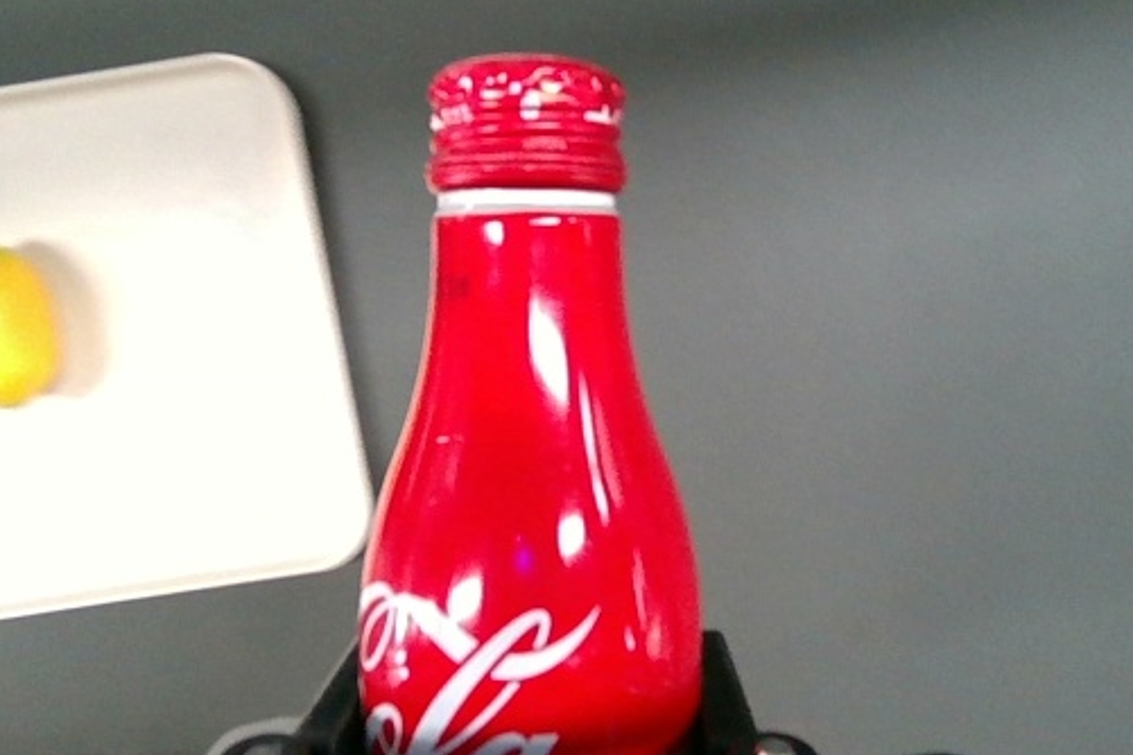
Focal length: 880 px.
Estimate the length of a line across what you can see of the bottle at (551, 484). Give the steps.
Actual size: about 3.9 cm
Opposite edges: (385, 484), (675, 484)
Size in pixels = 675 - 385 = 290 px
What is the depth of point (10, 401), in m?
0.417
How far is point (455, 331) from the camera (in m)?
0.113
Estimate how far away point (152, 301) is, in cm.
44.9
